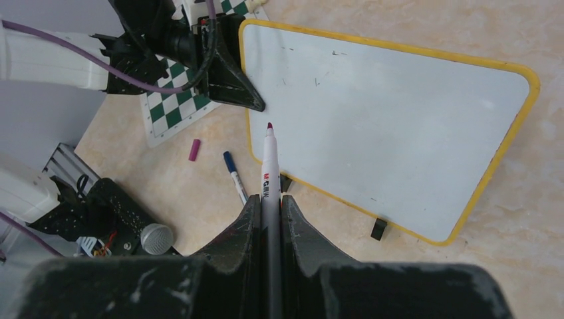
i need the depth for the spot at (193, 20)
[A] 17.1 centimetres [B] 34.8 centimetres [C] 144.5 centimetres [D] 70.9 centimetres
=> [B]
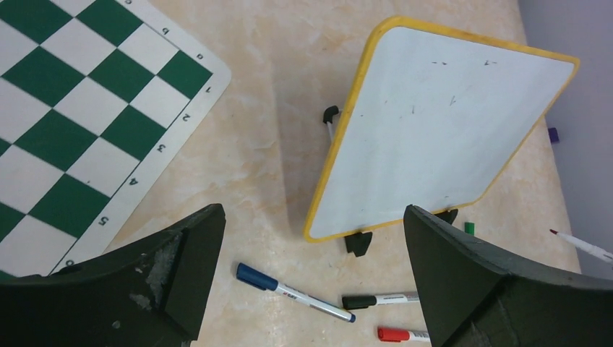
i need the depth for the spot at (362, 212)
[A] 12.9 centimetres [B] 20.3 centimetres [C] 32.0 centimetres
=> [C]
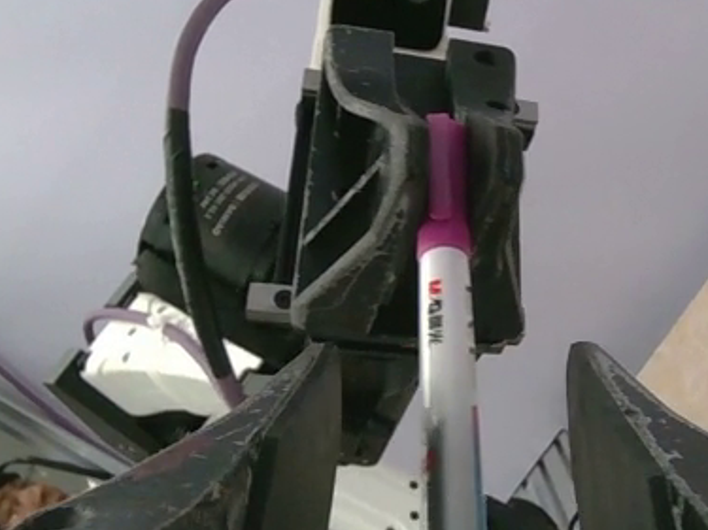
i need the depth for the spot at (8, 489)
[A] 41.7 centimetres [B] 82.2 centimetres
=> [B]
